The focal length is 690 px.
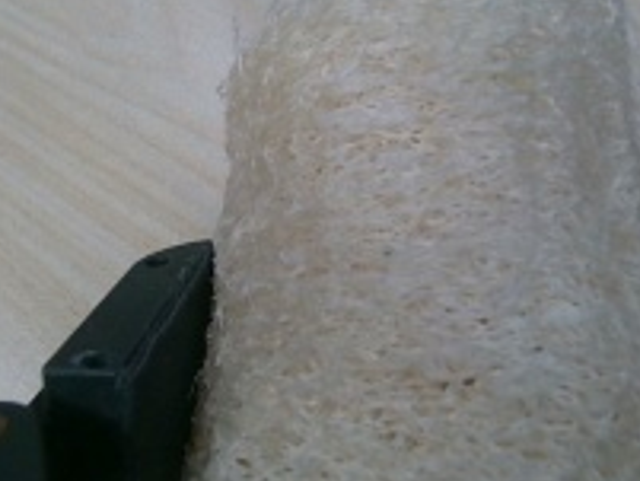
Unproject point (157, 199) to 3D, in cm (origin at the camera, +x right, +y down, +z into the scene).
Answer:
(-3.1, -0.8, 13.6)

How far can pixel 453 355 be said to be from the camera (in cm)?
6.7

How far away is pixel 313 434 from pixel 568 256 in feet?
0.107

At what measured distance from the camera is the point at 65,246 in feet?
0.439

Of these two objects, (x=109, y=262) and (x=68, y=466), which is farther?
(x=109, y=262)

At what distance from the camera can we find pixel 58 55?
151 mm

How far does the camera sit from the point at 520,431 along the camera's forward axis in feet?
0.206

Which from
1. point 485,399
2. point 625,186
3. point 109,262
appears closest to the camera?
point 485,399

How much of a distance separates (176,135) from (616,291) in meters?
0.095

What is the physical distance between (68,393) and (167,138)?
8.2cm

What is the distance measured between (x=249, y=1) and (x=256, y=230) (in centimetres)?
8.6

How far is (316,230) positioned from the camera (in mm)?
78

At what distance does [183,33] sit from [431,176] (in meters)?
0.094

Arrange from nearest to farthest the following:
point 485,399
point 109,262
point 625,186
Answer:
point 485,399 < point 625,186 < point 109,262

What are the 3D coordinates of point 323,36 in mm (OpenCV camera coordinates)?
(1, -27, 90)

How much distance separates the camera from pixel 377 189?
3.05 inches

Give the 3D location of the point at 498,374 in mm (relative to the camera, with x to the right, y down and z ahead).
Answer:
(17, 13, 65)

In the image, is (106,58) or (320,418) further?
(106,58)

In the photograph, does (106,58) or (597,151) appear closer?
(597,151)

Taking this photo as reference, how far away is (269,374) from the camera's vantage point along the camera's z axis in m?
0.073

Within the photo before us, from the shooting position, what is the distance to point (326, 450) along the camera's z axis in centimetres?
6.6

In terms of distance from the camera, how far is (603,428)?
6.4cm
